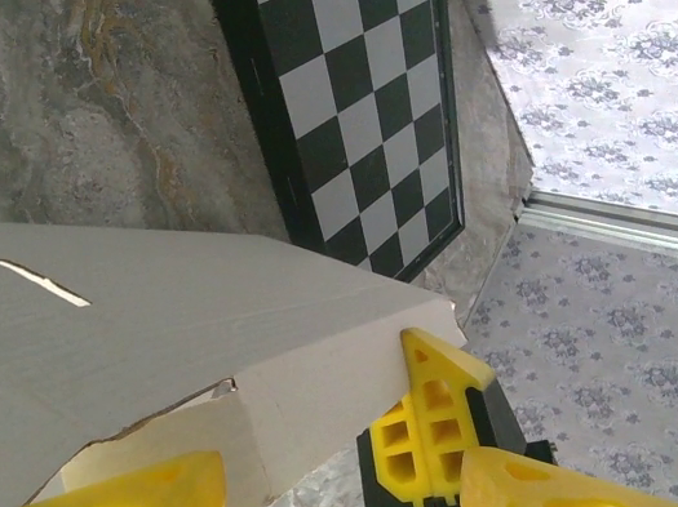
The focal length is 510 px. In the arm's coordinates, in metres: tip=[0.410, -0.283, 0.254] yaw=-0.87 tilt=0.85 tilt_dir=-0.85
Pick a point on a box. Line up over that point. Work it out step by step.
Box: at (165, 342)
Spot straight below the gripper: (183, 367)
Error right in the image ≈ 0.005 m (measured parallel to the ground, though from here the point appears left of the landing spot)
Error up in the image ≈ -0.003 m
Image right, in the arm's axes = (cos(yaw), sin(yaw)) = (cos(-0.87), sin(-0.87)) = (0.645, -0.764)
Image up, in the arm's axes = (-sin(yaw), cos(yaw)) = (0.764, 0.645)
Move = error right * image right + error up * image up = 0.005 * (0.645, -0.764) + (-0.003) * (0.764, 0.645) = (0.001, -0.006) m
Goal = tip + move = (0.410, -0.283) + (0.001, -0.006) = (0.411, -0.289) m
Length of the move = sqrt(0.001^2 + (-0.006)^2) = 0.006 m
Lined up already (within 0.02 m)? 0.006 < 0.02, so yes
